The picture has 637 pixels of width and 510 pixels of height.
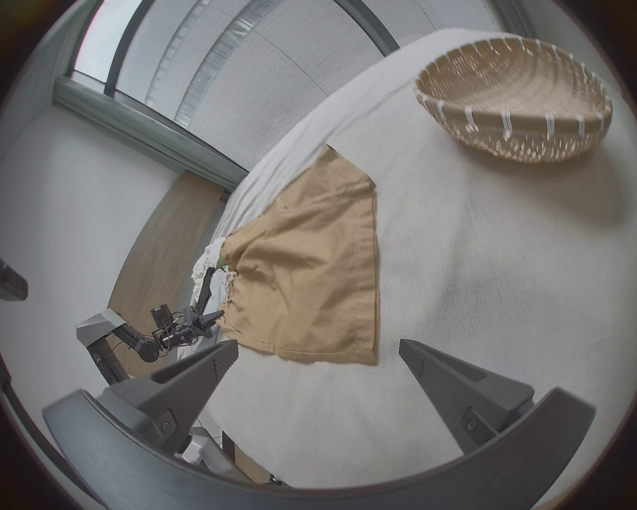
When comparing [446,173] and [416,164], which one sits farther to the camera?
[416,164]

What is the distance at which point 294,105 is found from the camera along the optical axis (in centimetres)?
91.9

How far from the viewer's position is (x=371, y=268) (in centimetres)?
18.8

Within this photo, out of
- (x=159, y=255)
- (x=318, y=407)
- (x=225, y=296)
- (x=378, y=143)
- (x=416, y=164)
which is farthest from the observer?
(x=159, y=255)

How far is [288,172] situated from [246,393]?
60.1 cm

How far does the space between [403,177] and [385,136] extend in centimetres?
13.0

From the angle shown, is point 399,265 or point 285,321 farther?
point 285,321

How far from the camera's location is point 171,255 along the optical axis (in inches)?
34.62

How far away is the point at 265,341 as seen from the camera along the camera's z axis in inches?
10.50

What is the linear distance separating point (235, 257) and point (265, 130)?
3.669 feet

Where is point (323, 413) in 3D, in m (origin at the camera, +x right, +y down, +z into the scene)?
(0.006, 0.177, 0.149)

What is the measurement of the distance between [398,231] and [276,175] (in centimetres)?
57.2

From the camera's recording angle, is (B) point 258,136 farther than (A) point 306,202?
Yes

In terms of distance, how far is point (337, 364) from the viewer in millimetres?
169

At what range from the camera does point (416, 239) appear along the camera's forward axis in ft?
0.538

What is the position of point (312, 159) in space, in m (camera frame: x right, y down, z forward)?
(-0.016, -0.266, 0.443)

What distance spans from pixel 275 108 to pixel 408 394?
4.664 feet

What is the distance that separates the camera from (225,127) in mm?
1001

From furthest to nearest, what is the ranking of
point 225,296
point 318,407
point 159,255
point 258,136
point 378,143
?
1. point 258,136
2. point 159,255
3. point 225,296
4. point 378,143
5. point 318,407

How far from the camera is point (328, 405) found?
15.1cm

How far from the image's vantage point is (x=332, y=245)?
0.239 meters

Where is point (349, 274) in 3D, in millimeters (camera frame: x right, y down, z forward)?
(36, 23, 200)

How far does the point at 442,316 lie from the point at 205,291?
0.691 meters
